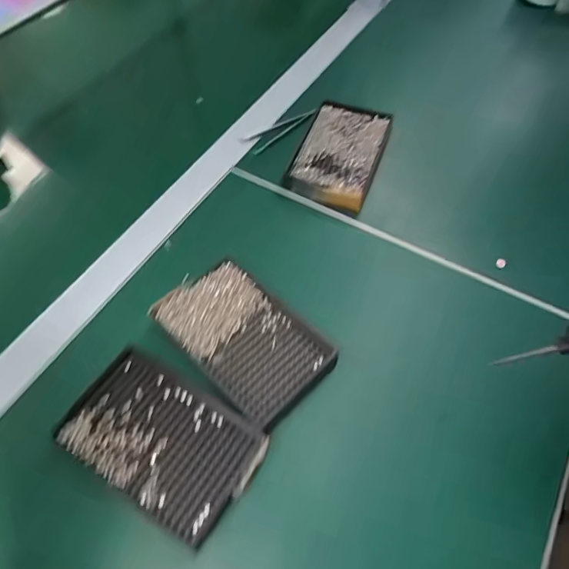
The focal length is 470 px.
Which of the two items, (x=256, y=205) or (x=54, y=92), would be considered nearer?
(x=256, y=205)

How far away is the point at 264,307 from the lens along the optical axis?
1.348ft

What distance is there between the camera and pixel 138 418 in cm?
35.5

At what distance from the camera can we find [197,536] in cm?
31.3

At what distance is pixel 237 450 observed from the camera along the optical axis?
342mm

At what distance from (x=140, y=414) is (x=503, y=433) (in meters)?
0.353

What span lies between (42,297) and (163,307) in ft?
0.580

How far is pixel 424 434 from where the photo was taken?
1.625 ft

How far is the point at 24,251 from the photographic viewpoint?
0.477m

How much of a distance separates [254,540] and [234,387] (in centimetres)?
23.9

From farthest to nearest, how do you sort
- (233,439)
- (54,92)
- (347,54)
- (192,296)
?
(54,92) → (347,54) → (192,296) → (233,439)

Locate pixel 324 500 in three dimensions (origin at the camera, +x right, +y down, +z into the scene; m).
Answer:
(0.044, 0.238, 0.515)

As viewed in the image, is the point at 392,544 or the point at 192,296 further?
the point at 392,544

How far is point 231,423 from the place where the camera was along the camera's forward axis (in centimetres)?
35.1

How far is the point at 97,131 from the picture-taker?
4.208 ft

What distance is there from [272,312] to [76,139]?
117.8 cm

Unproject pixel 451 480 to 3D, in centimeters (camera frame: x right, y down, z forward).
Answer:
(17.6, 20.6, 49.2)

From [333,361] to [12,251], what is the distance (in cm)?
34.4

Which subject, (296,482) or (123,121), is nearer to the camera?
(296,482)

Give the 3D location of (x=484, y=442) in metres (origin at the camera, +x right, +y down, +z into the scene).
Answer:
(0.205, 0.162, 0.479)

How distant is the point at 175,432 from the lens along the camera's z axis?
1.148 feet

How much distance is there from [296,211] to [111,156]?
1.018m

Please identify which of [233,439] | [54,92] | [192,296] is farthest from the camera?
[54,92]
